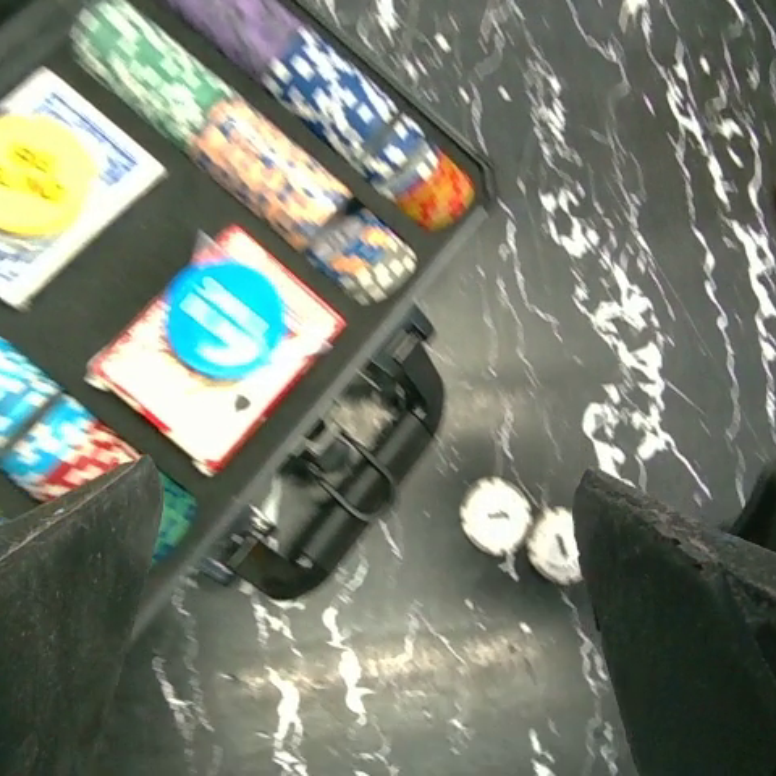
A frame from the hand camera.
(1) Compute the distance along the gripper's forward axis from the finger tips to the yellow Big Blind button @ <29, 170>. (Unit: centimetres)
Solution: 16.9 centimetres
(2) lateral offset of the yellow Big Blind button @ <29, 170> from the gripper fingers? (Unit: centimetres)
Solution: left: 13.7 centimetres
